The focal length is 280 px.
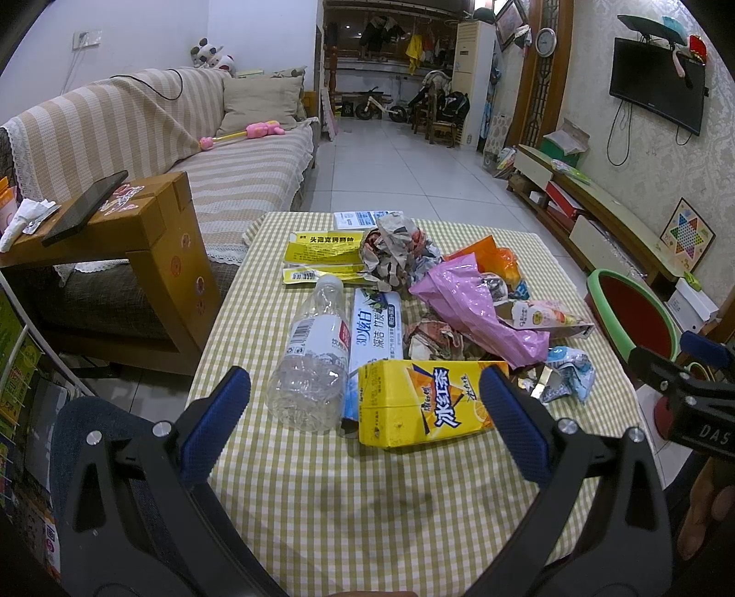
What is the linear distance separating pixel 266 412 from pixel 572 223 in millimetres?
1760

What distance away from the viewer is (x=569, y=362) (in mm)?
238

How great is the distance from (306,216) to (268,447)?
387mm

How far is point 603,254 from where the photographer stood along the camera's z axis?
3.536 ft

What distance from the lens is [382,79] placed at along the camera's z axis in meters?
3.686

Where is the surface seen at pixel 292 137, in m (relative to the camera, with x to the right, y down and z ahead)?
(-0.356, -0.729, 1.200)

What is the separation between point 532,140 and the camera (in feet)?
6.569

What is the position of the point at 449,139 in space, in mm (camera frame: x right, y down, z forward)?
(976, -1760, 2909)

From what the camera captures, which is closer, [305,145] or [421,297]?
[421,297]

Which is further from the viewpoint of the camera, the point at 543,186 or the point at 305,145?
the point at 543,186

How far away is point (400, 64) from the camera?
3500 mm

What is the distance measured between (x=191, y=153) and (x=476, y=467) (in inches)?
56.91

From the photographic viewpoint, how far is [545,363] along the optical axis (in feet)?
0.770

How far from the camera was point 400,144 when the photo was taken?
2.732m

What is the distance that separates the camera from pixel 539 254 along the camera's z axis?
0.462 meters

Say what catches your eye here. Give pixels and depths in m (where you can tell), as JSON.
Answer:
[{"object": "yellow iced-tea carton", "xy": [423, 407], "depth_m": 0.164}, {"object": "checked tablecloth", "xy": [349, 501], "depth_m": 0.172}, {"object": "pink bag", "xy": [478, 312], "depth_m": 0.236}, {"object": "striped sofa", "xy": [152, 138], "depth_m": 0.703}, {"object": "clear plastic bottle", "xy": [313, 358]}, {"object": "toothpaste box", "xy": [375, 329], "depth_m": 0.261}]

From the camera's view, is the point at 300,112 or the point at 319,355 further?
the point at 300,112

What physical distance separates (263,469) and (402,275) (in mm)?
226
